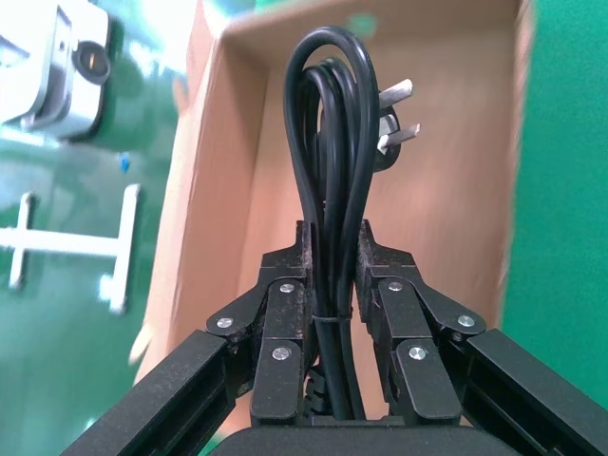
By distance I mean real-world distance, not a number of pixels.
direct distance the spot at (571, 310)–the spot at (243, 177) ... 21.7 cm
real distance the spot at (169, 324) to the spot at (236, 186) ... 10.4 cm
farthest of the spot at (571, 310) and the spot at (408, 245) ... the spot at (408, 245)
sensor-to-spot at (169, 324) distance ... 26.0 cm
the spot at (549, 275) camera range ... 20.2 cm
